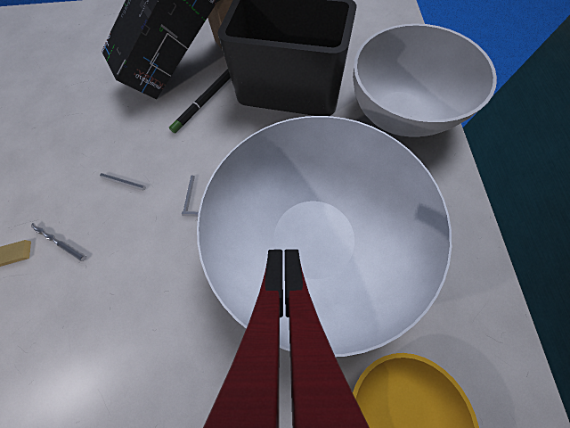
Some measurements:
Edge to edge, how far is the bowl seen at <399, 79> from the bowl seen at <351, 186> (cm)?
Roughly 4 cm.
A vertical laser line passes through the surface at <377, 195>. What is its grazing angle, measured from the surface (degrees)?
Roughly 46 degrees.
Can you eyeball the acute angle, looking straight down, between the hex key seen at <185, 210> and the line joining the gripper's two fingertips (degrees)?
Roughly 86 degrees.
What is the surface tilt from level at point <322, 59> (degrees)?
Roughly 90 degrees.
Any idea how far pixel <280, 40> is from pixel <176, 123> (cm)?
Roughly 16 cm.
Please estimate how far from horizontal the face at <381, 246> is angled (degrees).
Roughly 37 degrees.
